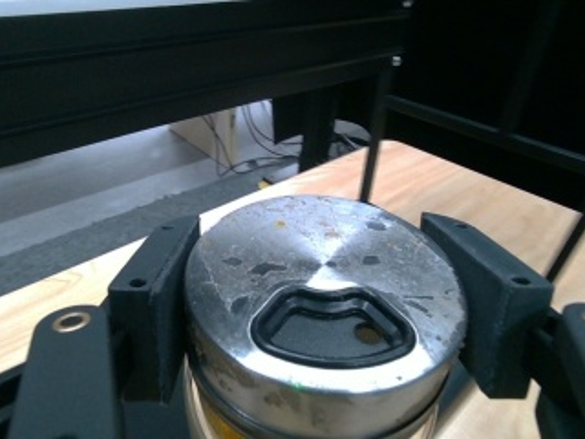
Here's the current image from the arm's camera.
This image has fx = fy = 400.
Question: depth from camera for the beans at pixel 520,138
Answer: This photo doesn't show any beans.

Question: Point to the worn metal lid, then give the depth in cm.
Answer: 324,282, 8 centimeters

